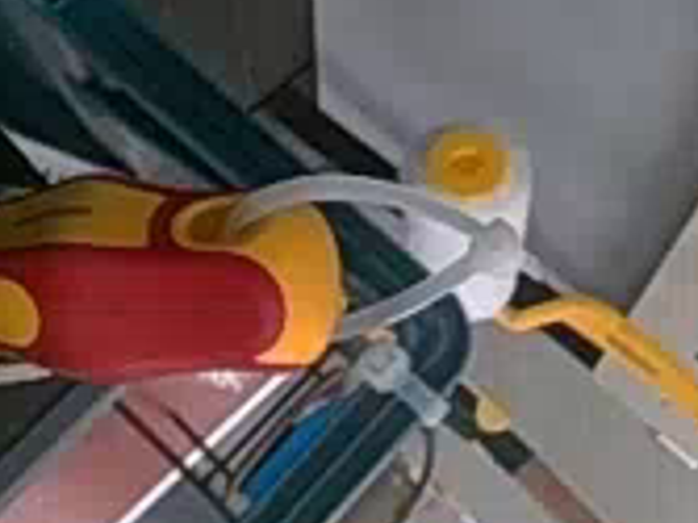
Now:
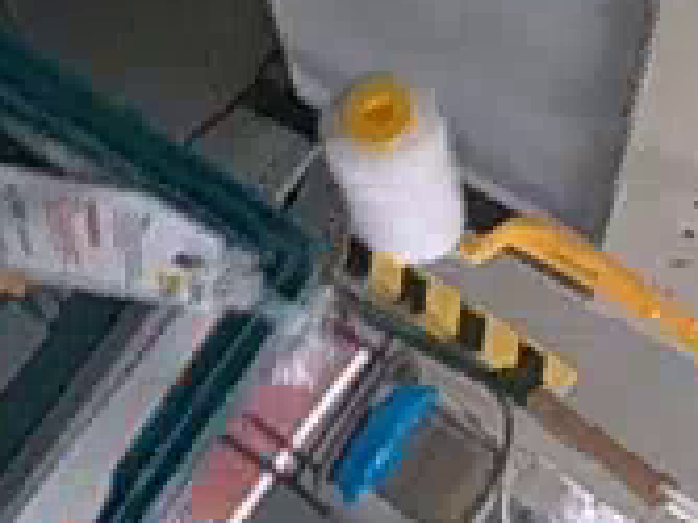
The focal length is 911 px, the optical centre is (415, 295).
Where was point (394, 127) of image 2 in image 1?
[480, 184]
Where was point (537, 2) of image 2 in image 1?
[614, 71]
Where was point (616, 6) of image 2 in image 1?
out of view
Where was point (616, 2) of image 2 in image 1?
out of view
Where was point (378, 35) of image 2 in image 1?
[427, 69]
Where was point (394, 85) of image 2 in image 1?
[490, 139]
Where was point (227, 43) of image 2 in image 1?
[263, 46]
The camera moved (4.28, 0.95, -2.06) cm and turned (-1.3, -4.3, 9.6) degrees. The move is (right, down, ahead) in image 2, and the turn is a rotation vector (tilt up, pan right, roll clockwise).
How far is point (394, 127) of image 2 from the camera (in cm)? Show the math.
Same point in image 1: (480, 184)
Lens distortion: small
Corrected for the turn = (480, 184) rotated by (1.3, 4.3, -9.6) degrees = (528, 147)
Shift in x = 528 - 394 = 134 px
Pixels from centre = 528 - 415 = 113 px
Depth = (focal length * move right - pixels from centre * move ahead) / shift = (911 * 4.28 - 113 * (-2.06)) / 134 = (3899.08 - (-232.78)) / 134 = 4131.86 / 134 = 30.8 cm
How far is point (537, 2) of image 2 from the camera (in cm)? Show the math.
Same point in image 1: (614, 71)
Lens distortion: small
Corrected for the turn = (614, 71) rotated by (1.3, 4.3, -9.6) degrees = (645, 8)
Shift in x = 645 - 537 = 108 px
Pixels from centre = 645 - 415 = 230 px
Depth = (focal length * move right - pixels from centre * move ahead) / shift = (911 * 4.28 - 230 * (-2.06)) / 108 = (3899.08 - (-473.8)) / 108 = 4372.88 / 108 = 40.5 cm
